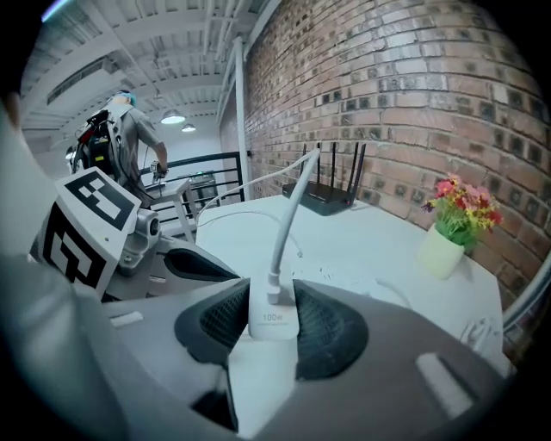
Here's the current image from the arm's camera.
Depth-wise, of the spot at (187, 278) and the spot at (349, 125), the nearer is the spot at (187, 278).
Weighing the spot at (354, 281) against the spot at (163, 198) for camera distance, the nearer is the spot at (354, 281).
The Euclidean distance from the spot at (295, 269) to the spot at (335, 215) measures 241 millimetres.
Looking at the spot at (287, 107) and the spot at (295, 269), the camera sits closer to the spot at (295, 269).
